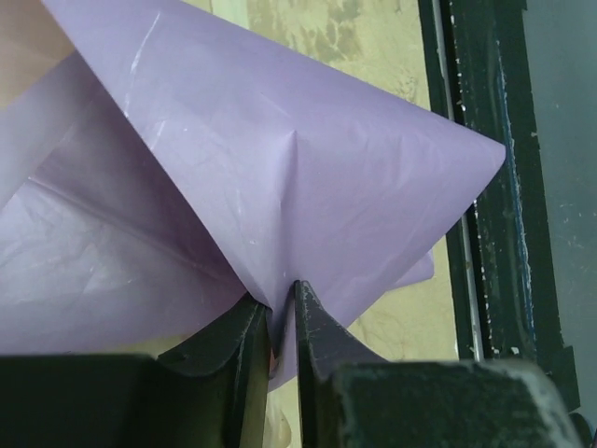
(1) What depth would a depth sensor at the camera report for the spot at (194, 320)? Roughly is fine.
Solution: about 0.22 meters
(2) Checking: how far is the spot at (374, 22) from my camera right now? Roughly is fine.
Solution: about 0.31 meters
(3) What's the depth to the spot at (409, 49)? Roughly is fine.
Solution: about 0.33 meters
